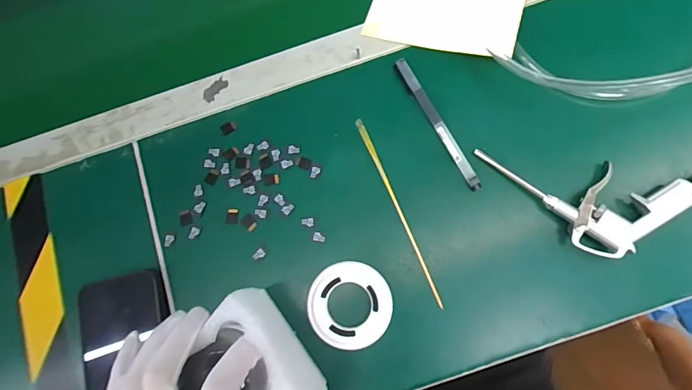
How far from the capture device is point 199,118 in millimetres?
409

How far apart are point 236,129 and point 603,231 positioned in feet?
1.143

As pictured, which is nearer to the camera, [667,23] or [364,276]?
[364,276]

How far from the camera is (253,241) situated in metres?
0.378

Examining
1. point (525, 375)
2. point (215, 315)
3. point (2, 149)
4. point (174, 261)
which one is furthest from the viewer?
point (525, 375)

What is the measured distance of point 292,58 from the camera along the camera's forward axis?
40.5cm

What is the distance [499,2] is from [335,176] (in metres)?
0.237

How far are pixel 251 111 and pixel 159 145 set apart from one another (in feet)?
0.324

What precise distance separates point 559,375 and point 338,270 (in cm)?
100.9

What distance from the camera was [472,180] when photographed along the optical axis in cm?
36.7

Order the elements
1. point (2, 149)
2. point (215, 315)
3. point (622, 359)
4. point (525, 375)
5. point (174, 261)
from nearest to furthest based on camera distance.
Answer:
1. point (215, 315)
2. point (174, 261)
3. point (2, 149)
4. point (525, 375)
5. point (622, 359)

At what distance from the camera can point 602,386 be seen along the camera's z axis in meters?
1.014

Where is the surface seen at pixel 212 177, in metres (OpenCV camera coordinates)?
(-0.134, -0.017, 0.398)

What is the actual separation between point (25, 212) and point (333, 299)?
0.365 metres

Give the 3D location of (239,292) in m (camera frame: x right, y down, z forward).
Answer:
(-0.081, 0.074, 0.304)

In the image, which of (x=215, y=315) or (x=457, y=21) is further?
(x=457, y=21)

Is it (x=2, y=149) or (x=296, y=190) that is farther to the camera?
(x=2, y=149)

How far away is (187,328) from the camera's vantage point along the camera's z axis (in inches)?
11.10

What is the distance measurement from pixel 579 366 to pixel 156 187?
112.8cm

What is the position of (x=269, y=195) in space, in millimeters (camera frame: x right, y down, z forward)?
(-75, 1, 388)

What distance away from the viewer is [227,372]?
0.262 m

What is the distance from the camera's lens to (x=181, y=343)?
0.273 m

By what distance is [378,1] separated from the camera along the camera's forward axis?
0.423 m
